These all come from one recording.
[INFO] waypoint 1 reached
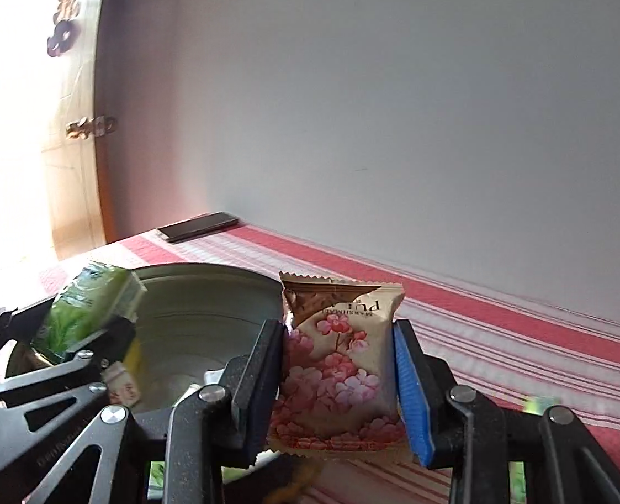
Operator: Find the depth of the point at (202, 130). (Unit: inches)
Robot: Roughly 22.4 inches.
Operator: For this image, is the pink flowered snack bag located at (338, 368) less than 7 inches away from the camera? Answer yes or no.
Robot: Yes.
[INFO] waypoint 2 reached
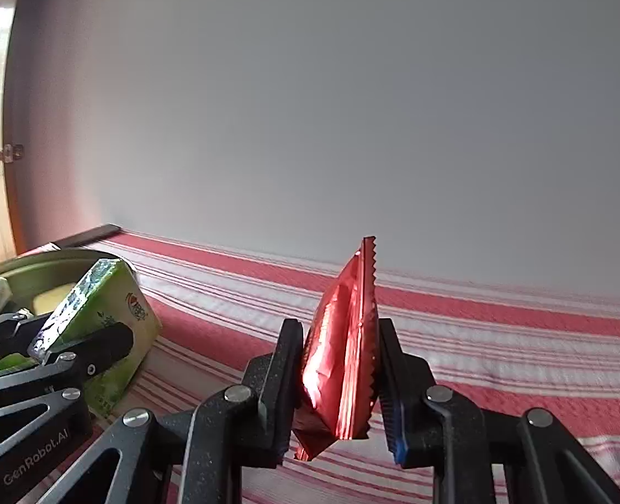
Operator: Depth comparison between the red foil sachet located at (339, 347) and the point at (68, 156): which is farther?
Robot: The point at (68, 156).
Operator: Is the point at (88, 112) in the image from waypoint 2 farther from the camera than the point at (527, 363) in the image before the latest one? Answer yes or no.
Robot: Yes.
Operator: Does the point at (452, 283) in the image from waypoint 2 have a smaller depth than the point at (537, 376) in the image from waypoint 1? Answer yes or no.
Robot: No.
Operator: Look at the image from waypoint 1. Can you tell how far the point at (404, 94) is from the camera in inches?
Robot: Roughly 15.2 inches.
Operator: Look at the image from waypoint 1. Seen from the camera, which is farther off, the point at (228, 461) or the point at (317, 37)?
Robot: The point at (317, 37).
